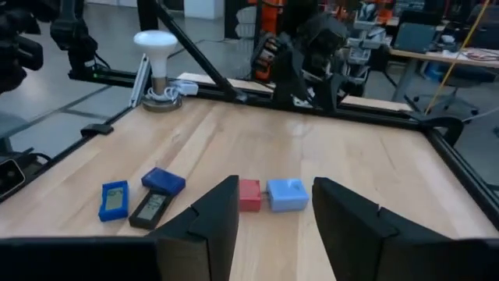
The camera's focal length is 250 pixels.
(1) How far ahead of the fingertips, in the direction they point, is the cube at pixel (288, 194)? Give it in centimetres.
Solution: 22.9 cm ahead.
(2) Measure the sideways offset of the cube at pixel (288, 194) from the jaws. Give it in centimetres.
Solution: Maybe 4.4 cm to the right.
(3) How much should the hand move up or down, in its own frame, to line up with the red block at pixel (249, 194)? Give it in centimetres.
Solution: Move the gripper 14.6 cm down.
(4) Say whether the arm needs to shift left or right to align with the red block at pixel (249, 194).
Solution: From what I can see, left.
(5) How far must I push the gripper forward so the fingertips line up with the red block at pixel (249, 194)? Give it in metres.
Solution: Approximately 0.223 m.
